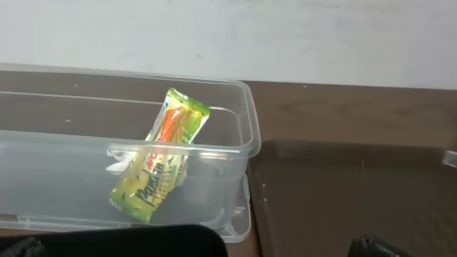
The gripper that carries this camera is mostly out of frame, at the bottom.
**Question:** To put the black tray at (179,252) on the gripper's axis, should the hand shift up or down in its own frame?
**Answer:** For pointing at the black tray at (179,252), the required vertical shift in the gripper frame is down.

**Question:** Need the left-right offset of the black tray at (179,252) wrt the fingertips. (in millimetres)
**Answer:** 14 millimetres to the left, approximately.

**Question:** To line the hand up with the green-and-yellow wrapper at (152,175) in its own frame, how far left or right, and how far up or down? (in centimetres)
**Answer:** The gripper should go 4 centimetres to the left and 8 centimetres down.

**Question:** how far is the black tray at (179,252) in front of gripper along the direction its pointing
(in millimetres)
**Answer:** Approximately 132 millimetres.

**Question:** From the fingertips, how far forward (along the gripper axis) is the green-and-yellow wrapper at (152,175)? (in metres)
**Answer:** I'd say 0.16 metres.

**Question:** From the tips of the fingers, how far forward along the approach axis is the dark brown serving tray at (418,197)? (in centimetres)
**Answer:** About 23 centimetres, forward only.

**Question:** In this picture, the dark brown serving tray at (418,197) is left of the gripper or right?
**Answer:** Right for the dark brown serving tray at (418,197).

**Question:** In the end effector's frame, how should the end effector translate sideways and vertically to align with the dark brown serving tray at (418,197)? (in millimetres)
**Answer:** The sideways and vertical offset from the gripper's axis to the dark brown serving tray at (418,197) is 245 millimetres to the right and 149 millimetres down.

